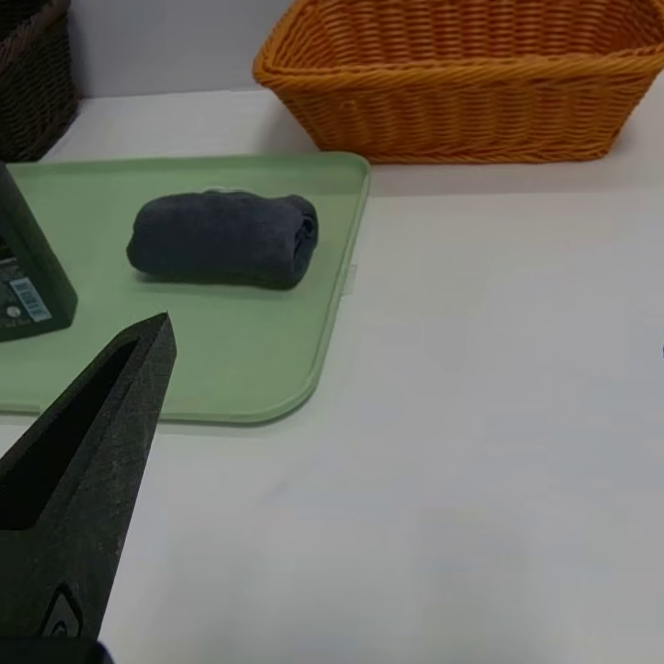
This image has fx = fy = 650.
Carrying the basket at (417,80) to the dark grey towel at (213,236) means a horizontal move to the left in the frame.
Vertical direction of the basket at (417,80) from the dark grey towel at (213,236) in the frame: up
